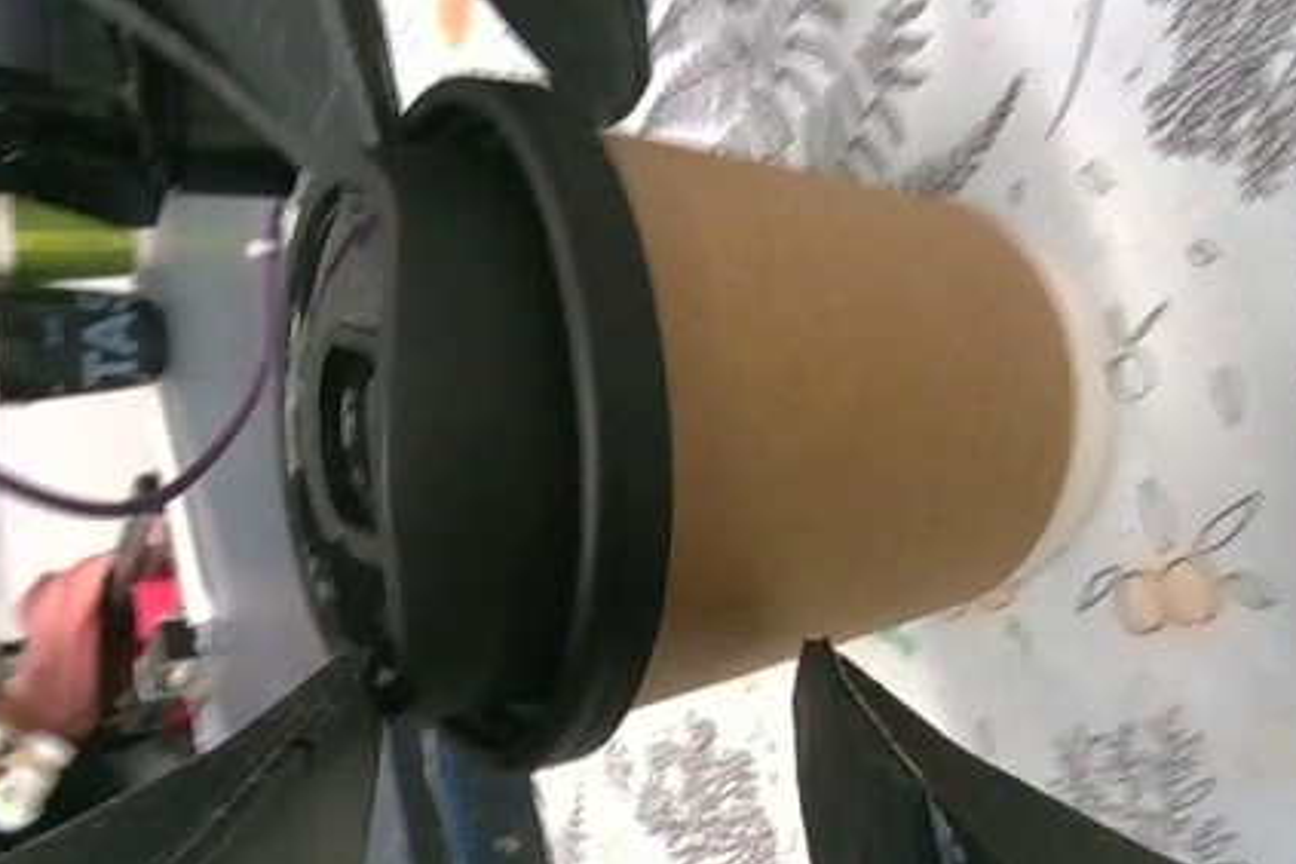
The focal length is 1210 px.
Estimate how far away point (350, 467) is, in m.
0.155
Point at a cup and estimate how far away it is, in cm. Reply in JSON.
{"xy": [648, 415], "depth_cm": 12.1}
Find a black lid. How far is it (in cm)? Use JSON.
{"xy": [476, 433], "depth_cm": 12.1}
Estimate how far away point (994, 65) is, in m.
0.189
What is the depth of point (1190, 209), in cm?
16.2
